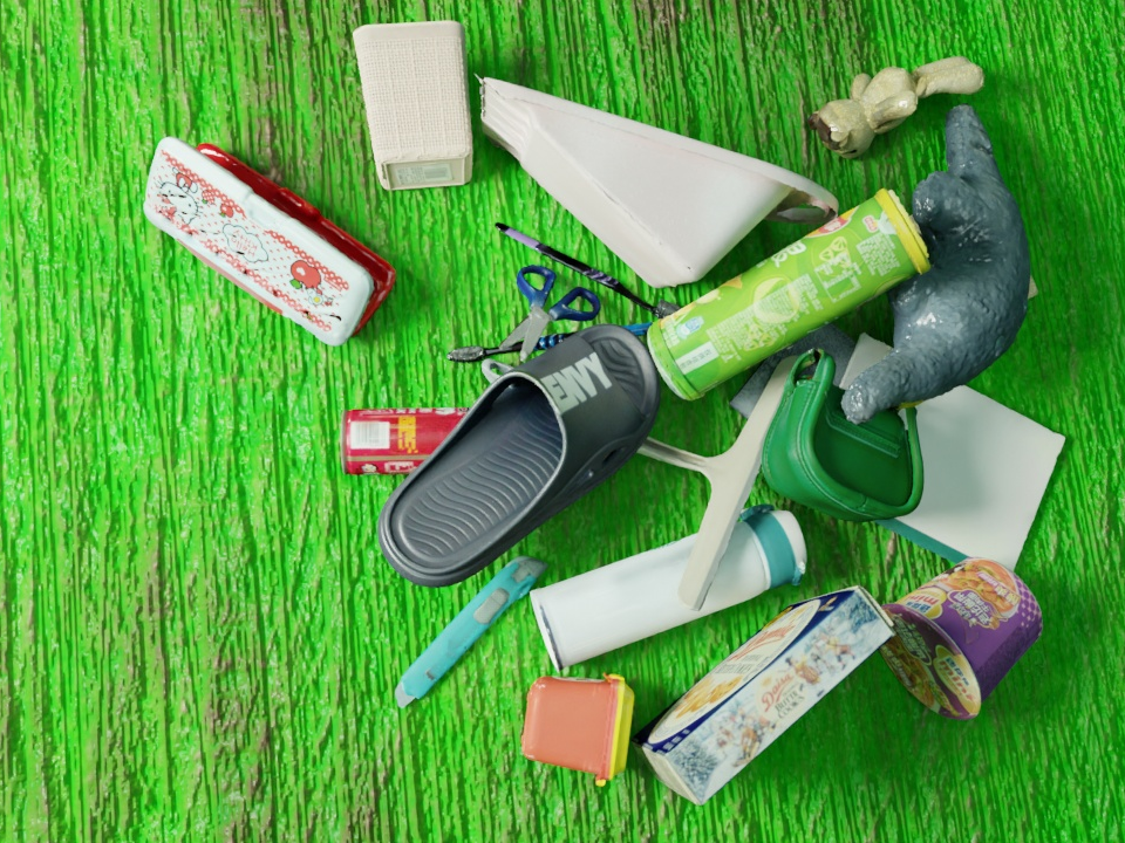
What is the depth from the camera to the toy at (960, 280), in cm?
89.8
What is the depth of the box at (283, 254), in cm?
85.6
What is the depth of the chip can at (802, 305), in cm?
83.5
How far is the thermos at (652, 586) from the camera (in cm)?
86.7
